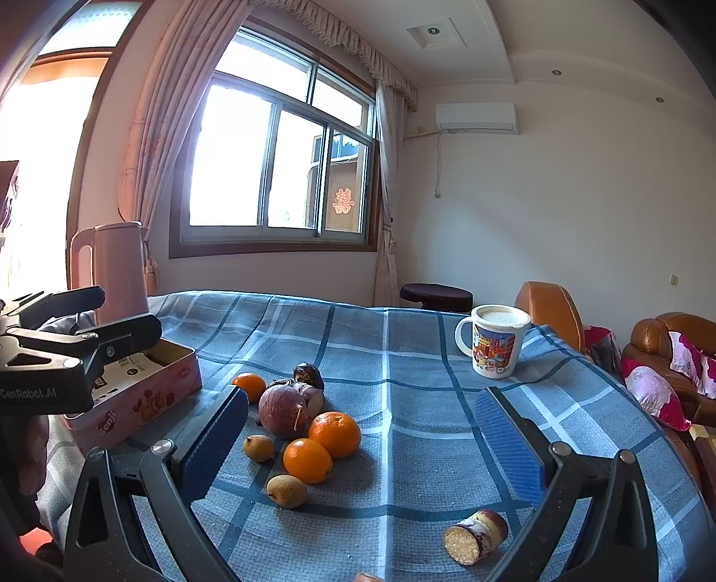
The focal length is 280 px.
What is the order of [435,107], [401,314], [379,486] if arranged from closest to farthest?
1. [379,486]
2. [401,314]
3. [435,107]

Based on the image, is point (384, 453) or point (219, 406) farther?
point (384, 453)

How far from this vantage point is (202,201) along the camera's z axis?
1.205m

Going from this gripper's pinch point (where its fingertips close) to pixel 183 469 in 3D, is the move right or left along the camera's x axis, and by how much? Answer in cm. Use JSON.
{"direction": "left", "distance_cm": 5.1}

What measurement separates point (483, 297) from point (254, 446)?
8.034ft

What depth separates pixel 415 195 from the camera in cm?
250.8

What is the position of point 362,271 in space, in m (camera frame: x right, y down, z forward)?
(0.011, -0.322, 2.405)

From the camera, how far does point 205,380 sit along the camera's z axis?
1.039 ft

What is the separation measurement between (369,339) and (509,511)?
359 millimetres

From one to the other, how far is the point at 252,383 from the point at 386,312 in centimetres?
29.6

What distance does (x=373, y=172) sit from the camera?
7.528ft

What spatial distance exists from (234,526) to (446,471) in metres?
0.183

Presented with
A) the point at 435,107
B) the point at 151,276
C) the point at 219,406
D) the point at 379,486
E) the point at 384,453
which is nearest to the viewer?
the point at 219,406

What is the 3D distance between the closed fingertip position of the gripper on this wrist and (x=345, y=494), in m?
0.120

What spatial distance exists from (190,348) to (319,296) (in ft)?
5.638

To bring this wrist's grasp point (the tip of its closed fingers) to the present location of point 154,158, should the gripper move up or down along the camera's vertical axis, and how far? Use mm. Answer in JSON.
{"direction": "up", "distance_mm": 660}

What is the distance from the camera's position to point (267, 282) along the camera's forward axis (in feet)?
5.220

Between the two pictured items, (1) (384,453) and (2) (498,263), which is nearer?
(1) (384,453)

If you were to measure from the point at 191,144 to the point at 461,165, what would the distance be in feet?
7.277

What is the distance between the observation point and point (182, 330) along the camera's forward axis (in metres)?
0.456

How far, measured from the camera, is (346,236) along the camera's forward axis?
2.240 meters

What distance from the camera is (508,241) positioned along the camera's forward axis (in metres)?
2.110

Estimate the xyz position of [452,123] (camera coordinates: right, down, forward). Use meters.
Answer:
(0.860, -1.735, 2.051)

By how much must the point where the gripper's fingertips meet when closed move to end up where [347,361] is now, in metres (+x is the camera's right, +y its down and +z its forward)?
(-0.023, 0.045, 0.291)

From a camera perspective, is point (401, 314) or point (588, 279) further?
point (588, 279)

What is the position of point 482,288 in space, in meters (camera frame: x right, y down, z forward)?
(1.099, -0.186, 2.312)

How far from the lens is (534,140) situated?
5.737 ft
